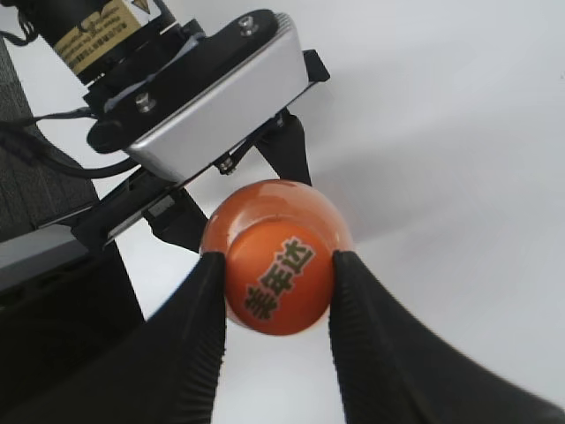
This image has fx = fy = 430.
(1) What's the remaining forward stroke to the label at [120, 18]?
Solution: 107 millimeters ahead.
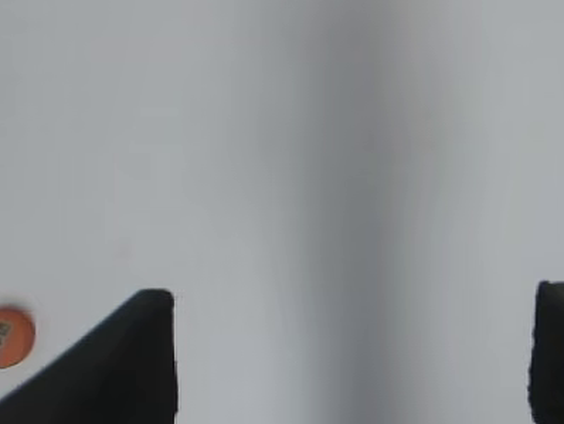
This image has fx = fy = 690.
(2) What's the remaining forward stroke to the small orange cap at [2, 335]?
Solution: 195 millimeters ahead.
